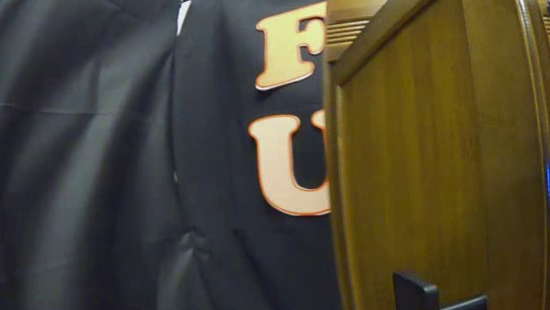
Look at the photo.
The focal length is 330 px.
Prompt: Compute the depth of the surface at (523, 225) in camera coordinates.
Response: Around 94mm.

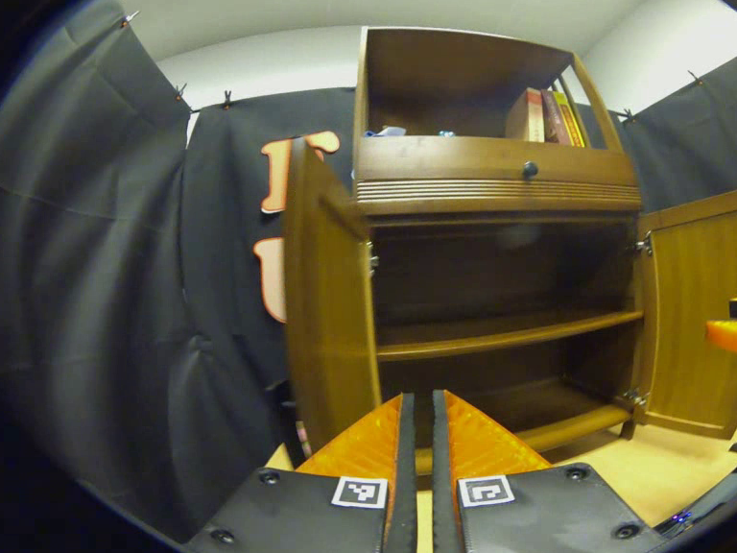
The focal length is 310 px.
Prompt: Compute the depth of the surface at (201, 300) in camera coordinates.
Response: Around 881mm.

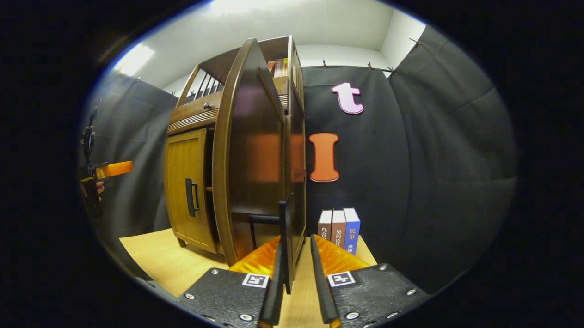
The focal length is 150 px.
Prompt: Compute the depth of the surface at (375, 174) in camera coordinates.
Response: Around 780mm.

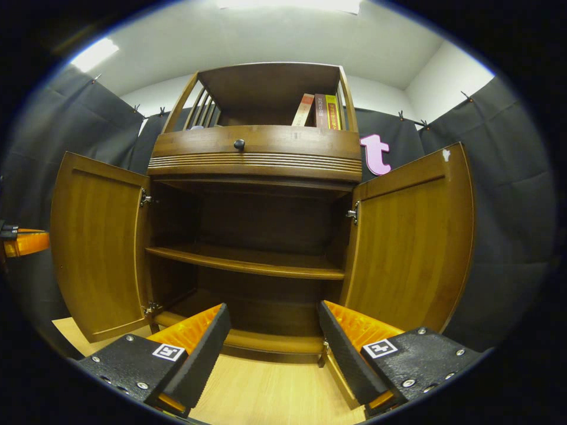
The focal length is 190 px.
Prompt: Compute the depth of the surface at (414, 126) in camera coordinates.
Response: Around 953mm.

